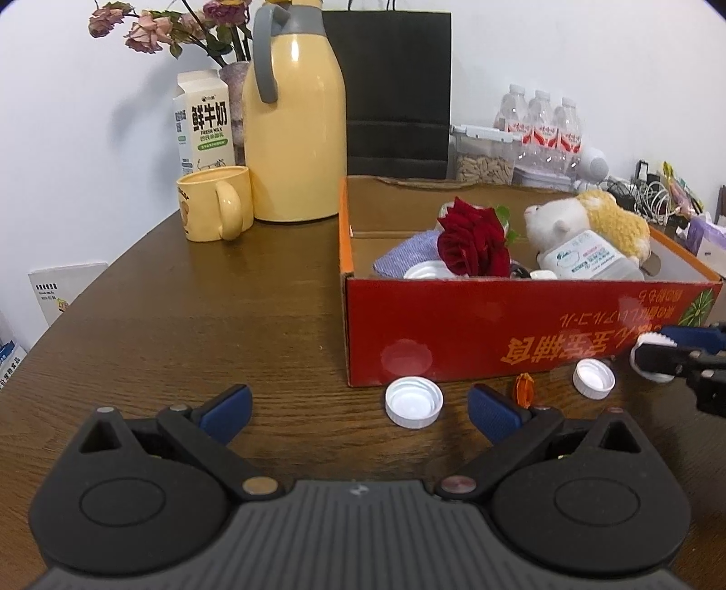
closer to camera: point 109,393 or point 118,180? point 109,393
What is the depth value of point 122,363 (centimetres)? roughly 19.7 centimetres
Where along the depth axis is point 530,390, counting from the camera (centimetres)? roughly 16.8 centimetres
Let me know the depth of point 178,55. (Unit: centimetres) roughly 35.1 centimetres
